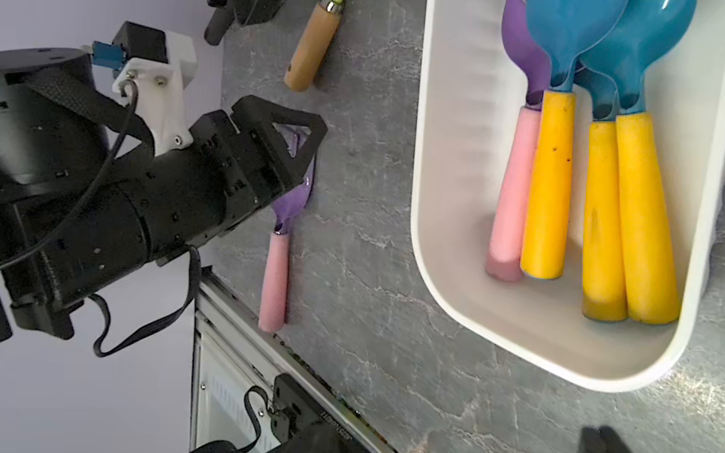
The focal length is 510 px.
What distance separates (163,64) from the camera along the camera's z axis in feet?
1.081

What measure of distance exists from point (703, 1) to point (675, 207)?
97mm

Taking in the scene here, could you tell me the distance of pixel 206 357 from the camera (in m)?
0.730

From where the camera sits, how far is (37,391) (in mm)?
666

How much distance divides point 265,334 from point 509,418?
0.333 metres

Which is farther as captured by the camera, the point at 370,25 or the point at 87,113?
the point at 370,25

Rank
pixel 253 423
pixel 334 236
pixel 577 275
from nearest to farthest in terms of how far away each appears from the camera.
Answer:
pixel 577 275 → pixel 334 236 → pixel 253 423

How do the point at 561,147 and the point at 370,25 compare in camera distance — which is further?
the point at 370,25

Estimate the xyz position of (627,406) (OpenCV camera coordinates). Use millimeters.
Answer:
(154, 97, 280)

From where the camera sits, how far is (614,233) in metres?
0.247

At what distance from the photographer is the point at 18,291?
0.278m

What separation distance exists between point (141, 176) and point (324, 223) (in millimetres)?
206

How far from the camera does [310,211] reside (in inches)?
19.92

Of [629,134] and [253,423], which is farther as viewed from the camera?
[253,423]

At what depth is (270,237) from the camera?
22.57 inches

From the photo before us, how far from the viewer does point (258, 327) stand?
620 mm

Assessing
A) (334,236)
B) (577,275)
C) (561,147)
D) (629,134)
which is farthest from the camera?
(334,236)

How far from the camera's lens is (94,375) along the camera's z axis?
69.6cm

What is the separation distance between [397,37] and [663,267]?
0.249 metres

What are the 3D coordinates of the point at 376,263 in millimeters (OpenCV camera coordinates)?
(16, 27, 437)

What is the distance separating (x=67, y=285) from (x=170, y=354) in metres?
0.489

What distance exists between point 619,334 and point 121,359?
0.629 m

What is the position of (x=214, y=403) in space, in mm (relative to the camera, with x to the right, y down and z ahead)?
(-182, 210, 726)
